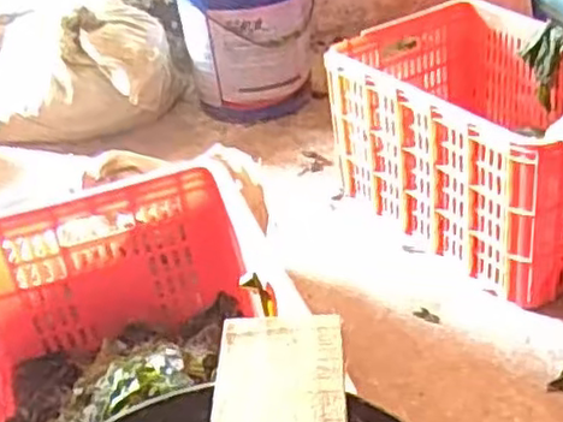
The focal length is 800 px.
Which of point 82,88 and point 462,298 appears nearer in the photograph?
point 462,298

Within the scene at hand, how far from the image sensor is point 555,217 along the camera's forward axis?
1.07 metres

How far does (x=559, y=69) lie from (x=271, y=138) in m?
0.63

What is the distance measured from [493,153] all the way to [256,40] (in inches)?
29.92

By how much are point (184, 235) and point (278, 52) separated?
0.76 m

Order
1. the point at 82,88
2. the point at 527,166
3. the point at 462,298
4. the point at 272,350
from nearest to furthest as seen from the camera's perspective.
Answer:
the point at 272,350, the point at 527,166, the point at 462,298, the point at 82,88

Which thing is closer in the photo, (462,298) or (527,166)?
(527,166)

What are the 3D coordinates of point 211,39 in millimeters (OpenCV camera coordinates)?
(-143, -354, 1673)

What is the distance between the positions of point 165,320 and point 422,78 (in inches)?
27.45

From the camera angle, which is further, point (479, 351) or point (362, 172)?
point (362, 172)

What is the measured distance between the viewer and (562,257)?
1099 mm

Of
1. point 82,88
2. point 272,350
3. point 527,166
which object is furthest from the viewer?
point 82,88

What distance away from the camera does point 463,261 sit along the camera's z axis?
1.24 meters

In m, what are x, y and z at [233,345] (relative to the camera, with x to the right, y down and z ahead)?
(-0.033, 0.094, 0.562)

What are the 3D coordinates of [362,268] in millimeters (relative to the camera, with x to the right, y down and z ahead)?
(133, 95, 1301)

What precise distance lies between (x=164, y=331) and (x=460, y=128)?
0.51 m

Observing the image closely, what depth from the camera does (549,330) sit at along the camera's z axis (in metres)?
1.11

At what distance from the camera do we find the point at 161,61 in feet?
5.65

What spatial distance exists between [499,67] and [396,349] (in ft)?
2.03

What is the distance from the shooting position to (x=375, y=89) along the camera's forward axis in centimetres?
127.5

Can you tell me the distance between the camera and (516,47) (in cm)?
139.0

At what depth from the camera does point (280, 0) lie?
5.422ft

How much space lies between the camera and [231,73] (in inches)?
67.76
